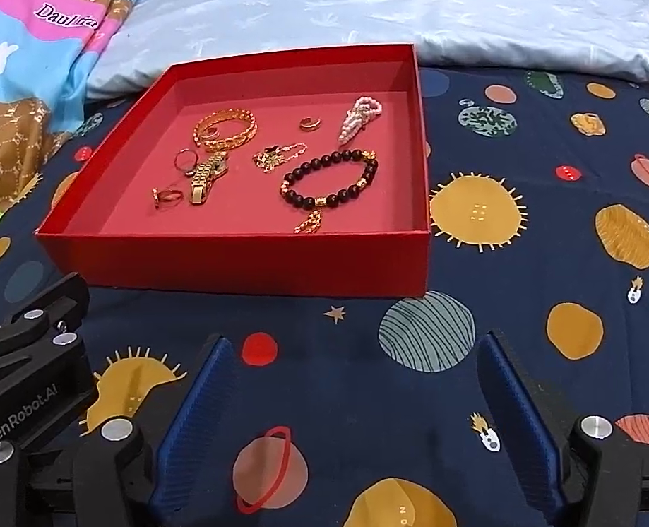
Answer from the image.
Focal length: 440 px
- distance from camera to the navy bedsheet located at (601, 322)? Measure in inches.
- The navy bedsheet located at (601, 322) lies at roughly 8.0 inches from the camera.
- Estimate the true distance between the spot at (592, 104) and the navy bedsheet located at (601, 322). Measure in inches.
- Measured in 3D, the distance from the spot at (592, 104) to the navy bedsheet located at (601, 322) is 10.3 inches.
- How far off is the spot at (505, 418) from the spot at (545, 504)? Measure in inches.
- The straight-line distance between the spot at (545, 504) and the spot at (505, 418) is 1.2 inches.
